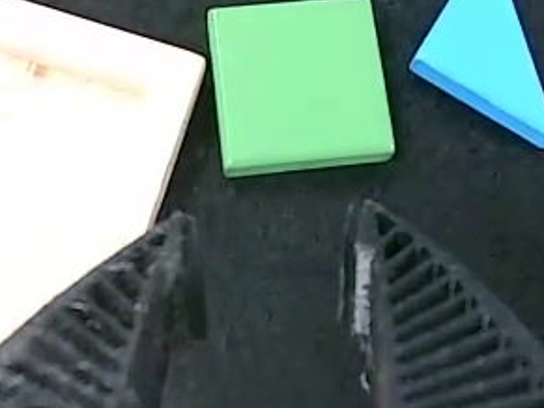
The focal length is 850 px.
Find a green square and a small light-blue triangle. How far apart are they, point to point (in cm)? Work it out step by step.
Green square: pixel (300, 75), depth ≈ 17.7 cm
Small light-blue triangle: pixel (473, 53), depth ≈ 18.1 cm
Offset in the image plane ≈ 3.7 cm
Depth offset = 18.1 − 17.7 = 0.4 cm
Total distance = √(offset in the image plane² + depth offset²) = √(3.7² + 0.4²) = 3.7 cm
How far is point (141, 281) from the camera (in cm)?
11.2
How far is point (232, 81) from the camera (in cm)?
17.6
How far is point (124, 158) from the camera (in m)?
0.177
